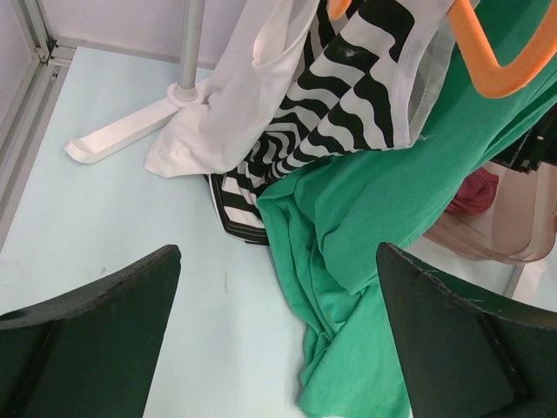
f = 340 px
Operator: Is the point at <352, 175> more remote from the camera than the point at <36, 400>? Reply YES or NO.
Robot: YES
Operator: From the camera, how far is the point at <410, 317>? Tell me briefly.
Robot: About 11.3 cm.
Operator: What is the Euclidean distance between the point at <160, 241> and the point at <346, 374>? Tell me briefly.
Robot: approx 26.6 cm
Operator: Distance of the point at <160, 241> from the lens? Tell me briefly.
Robot: Close to 41.8 cm.
Operator: Find the real distance, not the image one, between the point at <36, 400> and the point at <283, 290>. Tell me briefly.
Robot: About 36.5 cm, straight-line.
Operator: How far back from the lens is the point at <222, 398>? Tell me briefly.
Robot: 35.2 cm.
Operator: Give me the depth of the point at <346, 374>. Tell me briefly.
Robot: Approximately 36.8 cm.
